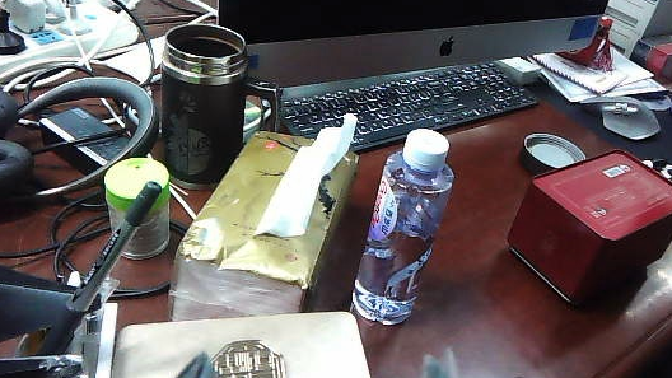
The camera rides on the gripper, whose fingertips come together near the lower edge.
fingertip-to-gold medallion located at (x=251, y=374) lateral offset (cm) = 6 left
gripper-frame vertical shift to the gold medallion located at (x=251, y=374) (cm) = 21 down
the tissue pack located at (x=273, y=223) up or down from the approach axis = down
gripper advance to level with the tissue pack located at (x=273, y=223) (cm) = 28
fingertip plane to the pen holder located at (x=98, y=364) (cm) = 15
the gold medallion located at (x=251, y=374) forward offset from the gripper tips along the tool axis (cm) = 16
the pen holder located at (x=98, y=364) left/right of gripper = left
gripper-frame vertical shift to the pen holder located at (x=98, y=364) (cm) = 19 down
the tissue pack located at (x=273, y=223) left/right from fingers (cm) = 7 left
